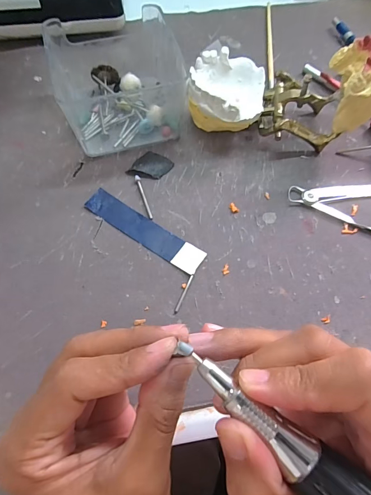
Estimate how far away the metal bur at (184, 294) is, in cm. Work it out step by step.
Edge pixels: (191, 275), (174, 315)
Actual size ≈ 3.1 cm
Apparent size = √((191 - 174)² + (315 - 275)²) = 43 px
Focal length ≈ 330 px
Depth = focal length · actual size / apparent size = 330 · 3.1 / 43 = 23.8 cm
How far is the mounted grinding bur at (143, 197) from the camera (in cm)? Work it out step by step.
Edge pixels: (136, 175), (150, 219)
Actual size ≈ 3.7 cm
Apparent size = √((150 - 136)² + (219 - 175)²) = 46 px
Depth = focal length · actual size / apparent size = 330 · 3.7 / 46 = 26.5 cm
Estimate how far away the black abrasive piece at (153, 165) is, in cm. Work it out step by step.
Edge pixels: (126, 172), (173, 163)
Actual size ≈ 4.0 cm
Apparent size = √((173 - 126)² + (172 - 163)²) = 48 px
Depth = focal length · actual size / apparent size = 330 · 4.0 / 48 = 27.5 cm
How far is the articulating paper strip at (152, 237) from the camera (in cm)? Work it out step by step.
Edge pixels: (90, 198), (199, 265)
Actual size ≈ 9.9 cm
Apparent size = √((199 - 90)² + (265 - 198)²) = 128 px
Depth = focal length · actual size / apparent size = 330 · 9.9 / 128 = 25.5 cm
